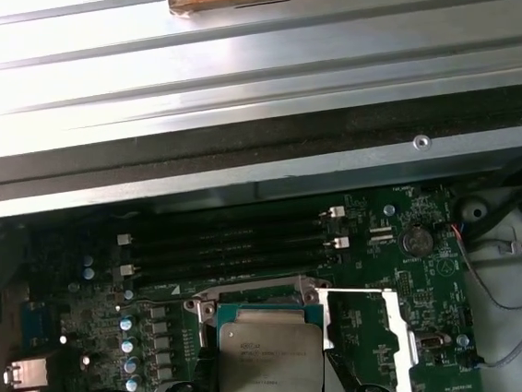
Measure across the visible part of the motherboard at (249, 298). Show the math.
Actual span: about 30.6 cm
Endpoints: (28, 301), (466, 296)
Span in pixels = sqrt((466 - 28)^2 + (301 - 296)^2) = 438 px
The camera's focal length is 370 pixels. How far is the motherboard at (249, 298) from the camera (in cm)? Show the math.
Depth = focal length * actual span / span in pixels = 370 * 30.6 / 438 = 25.8 cm
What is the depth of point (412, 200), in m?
0.255
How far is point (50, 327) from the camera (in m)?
0.255
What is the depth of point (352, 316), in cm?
25.0
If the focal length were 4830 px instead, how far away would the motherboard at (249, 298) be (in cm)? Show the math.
Depth = focal length * actual span / span in pixels = 4830 * 30.6 / 438 = 337.4 cm
